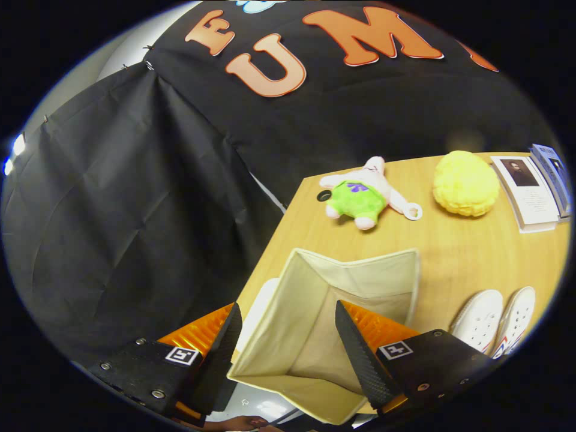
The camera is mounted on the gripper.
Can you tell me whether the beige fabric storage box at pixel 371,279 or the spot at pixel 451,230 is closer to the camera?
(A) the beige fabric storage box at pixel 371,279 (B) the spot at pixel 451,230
A
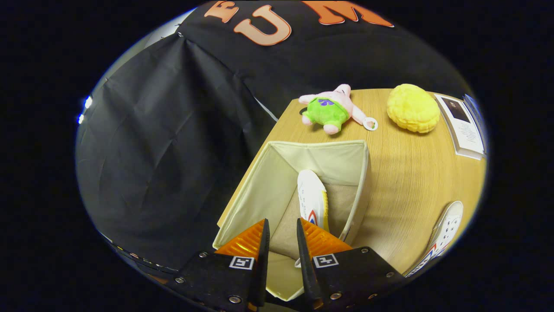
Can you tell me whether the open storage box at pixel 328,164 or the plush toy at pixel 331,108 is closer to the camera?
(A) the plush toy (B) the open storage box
B
